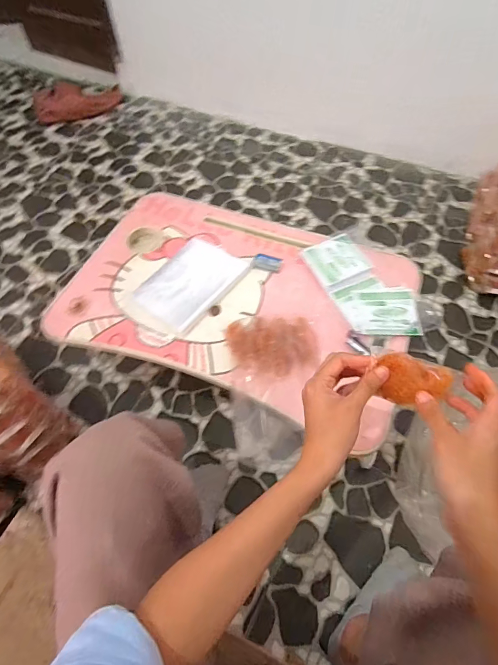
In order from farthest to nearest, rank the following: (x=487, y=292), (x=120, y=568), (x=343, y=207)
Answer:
(x=343, y=207), (x=487, y=292), (x=120, y=568)

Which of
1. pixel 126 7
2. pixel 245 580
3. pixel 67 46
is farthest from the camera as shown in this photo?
pixel 67 46

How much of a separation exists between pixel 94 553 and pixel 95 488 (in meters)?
0.058

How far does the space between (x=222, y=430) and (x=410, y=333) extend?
1.343 ft

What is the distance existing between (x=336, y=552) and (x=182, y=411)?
15.46 inches

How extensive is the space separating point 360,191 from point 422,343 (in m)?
0.532

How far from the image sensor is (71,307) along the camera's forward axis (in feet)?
2.142

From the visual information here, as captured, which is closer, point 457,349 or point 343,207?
point 457,349

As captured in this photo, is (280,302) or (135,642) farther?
(280,302)

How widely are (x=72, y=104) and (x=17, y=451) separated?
1.312 m

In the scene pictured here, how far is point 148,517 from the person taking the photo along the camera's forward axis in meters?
0.373

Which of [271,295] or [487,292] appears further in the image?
[487,292]

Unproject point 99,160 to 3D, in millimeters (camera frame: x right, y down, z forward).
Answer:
(-492, -566, 1223)

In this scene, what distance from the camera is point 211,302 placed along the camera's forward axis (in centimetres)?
65.7

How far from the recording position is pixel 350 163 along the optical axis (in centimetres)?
120.8

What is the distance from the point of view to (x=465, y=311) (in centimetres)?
92.5

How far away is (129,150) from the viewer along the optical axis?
49.59 inches

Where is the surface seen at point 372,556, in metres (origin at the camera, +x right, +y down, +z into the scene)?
(0.214, 0.388, 0.660)

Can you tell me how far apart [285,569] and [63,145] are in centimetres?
139.0

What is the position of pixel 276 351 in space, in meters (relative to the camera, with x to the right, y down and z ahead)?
(0.040, 0.027, 0.553)

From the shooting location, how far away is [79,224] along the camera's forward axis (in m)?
1.085

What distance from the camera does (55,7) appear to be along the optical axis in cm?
147.5

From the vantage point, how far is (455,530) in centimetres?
28.3
